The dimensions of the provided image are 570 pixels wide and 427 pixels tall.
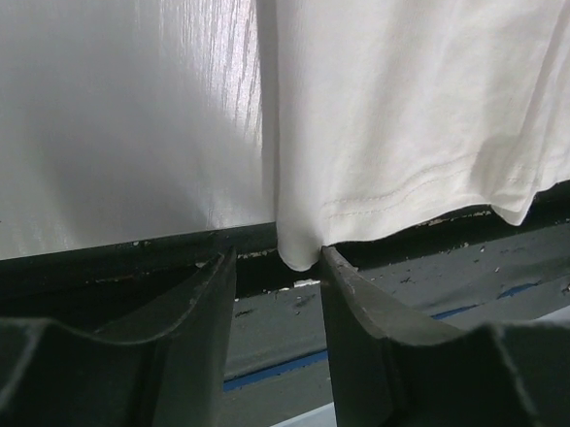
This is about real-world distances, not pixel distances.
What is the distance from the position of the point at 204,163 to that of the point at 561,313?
0.391 m

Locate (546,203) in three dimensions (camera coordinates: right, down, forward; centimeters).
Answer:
(16.8, -0.7, 24.3)

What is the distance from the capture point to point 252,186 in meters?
0.126

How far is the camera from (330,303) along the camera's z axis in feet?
0.416

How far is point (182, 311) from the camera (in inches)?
3.39

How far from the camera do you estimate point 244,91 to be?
106mm

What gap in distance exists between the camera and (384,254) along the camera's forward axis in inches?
7.28

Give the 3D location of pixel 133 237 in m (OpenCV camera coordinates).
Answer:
(-0.047, 0.007, 0.117)

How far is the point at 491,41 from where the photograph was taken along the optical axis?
13.1 centimetres

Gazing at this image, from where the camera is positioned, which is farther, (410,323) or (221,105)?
(221,105)

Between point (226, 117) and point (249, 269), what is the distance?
6.8 centimetres

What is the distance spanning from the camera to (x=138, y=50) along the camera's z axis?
0.089m

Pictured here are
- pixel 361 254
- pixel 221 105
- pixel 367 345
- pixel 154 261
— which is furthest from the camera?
pixel 361 254

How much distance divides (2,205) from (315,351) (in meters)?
0.154

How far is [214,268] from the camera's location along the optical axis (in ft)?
0.394

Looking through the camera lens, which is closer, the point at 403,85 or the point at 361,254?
the point at 403,85

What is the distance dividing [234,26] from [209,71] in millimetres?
13

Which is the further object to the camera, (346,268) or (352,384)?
(346,268)

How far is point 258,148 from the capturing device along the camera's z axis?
0.389ft

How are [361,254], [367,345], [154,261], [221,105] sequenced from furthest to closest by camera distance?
[361,254], [154,261], [221,105], [367,345]

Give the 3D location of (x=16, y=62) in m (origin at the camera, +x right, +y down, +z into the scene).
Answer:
(-0.058, -0.032, 0.080)

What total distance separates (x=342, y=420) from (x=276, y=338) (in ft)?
0.245

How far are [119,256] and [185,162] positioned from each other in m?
0.045
